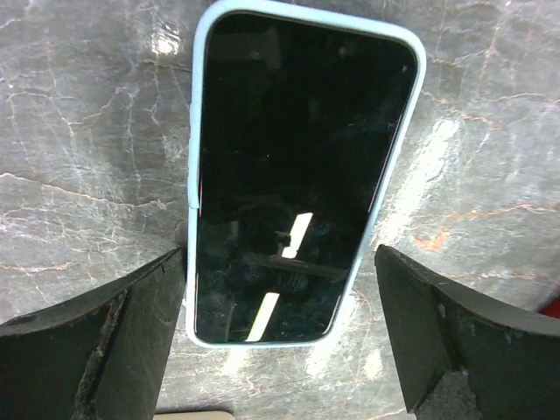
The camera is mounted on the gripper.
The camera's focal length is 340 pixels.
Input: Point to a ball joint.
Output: no ball joint in view
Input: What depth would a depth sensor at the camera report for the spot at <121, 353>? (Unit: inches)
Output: 4 in
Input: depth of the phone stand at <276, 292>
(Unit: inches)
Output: not visible
